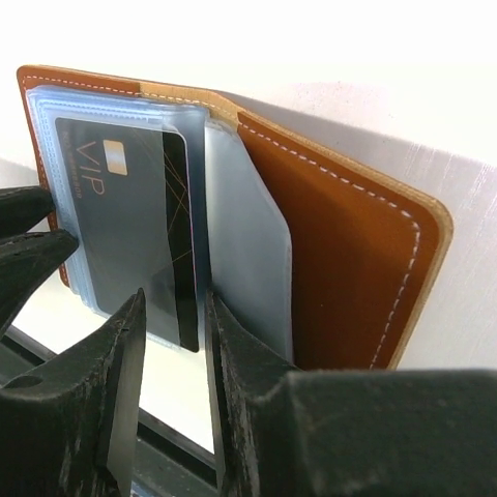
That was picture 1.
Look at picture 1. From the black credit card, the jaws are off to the right as seen in the photo.
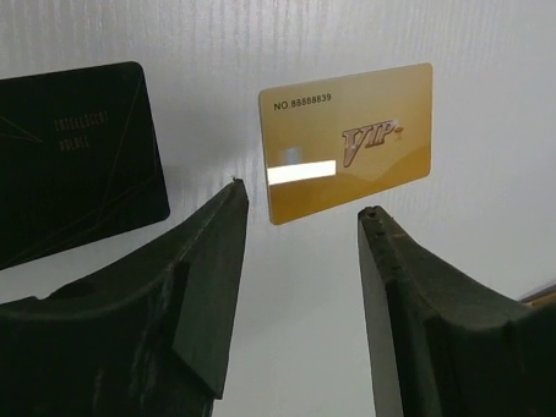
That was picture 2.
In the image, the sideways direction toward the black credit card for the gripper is left.
